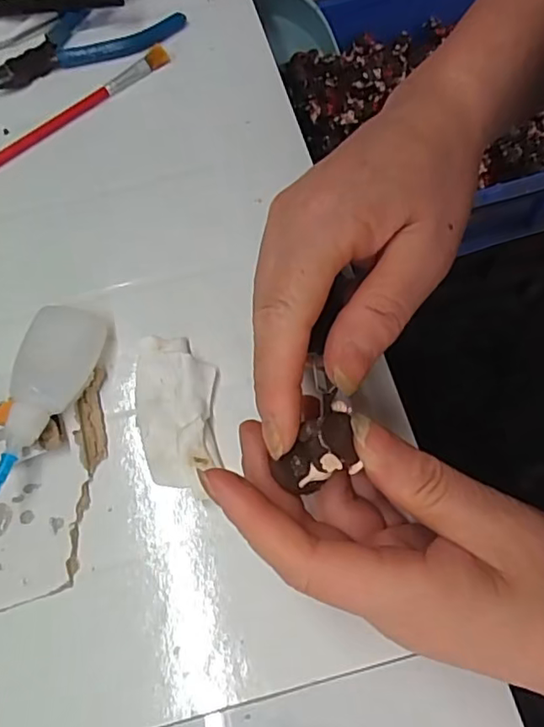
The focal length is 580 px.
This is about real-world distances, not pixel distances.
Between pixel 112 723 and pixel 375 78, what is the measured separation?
735 mm

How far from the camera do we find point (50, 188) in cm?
32.9

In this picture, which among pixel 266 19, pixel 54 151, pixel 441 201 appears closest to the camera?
pixel 441 201

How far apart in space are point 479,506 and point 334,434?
5.3 cm

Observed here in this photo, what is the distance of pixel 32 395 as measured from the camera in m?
0.256

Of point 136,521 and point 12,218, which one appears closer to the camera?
point 136,521

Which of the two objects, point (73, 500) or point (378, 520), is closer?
point (378, 520)

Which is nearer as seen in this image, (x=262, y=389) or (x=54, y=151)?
(x=262, y=389)

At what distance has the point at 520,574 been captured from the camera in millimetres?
187

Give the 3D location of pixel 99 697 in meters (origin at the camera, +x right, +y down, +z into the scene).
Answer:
(-0.070, 0.134, 0.239)

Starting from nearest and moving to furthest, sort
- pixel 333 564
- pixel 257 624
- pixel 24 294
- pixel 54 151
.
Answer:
pixel 333 564, pixel 257 624, pixel 24 294, pixel 54 151

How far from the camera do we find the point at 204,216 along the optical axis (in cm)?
32.2

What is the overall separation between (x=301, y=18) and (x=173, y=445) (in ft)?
2.375

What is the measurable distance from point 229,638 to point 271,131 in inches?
10.47

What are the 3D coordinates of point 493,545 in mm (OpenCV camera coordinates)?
(71, 58, 191)

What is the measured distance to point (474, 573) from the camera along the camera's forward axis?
0.188 metres

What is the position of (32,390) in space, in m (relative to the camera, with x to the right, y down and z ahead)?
(-0.107, 0.012, 0.256)

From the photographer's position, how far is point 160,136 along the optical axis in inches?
13.28

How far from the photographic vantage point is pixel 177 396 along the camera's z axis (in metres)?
0.278

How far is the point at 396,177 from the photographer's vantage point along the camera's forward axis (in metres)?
0.203

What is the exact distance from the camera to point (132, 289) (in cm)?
30.4

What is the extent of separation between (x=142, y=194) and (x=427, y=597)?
0.255 meters

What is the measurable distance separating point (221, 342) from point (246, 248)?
2.22 inches
